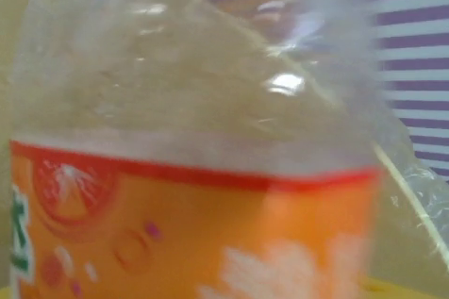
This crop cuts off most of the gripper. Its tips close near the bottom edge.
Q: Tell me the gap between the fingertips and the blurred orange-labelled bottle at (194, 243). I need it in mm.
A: 48
